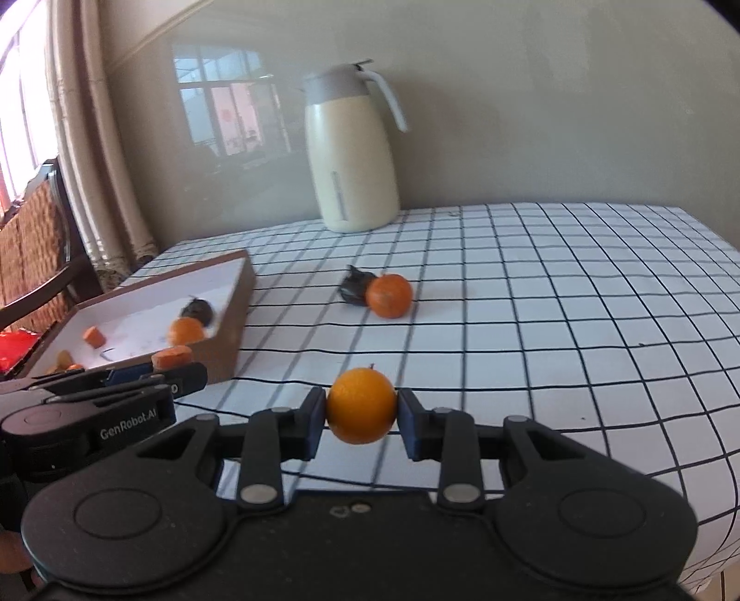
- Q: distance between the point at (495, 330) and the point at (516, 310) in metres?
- 0.038 meters.
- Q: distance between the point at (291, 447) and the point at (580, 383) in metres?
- 0.210 meters.
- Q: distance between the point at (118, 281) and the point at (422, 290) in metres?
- 0.778 meters.
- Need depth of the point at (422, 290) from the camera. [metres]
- 0.359 meters.
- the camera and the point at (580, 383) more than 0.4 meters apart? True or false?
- False.
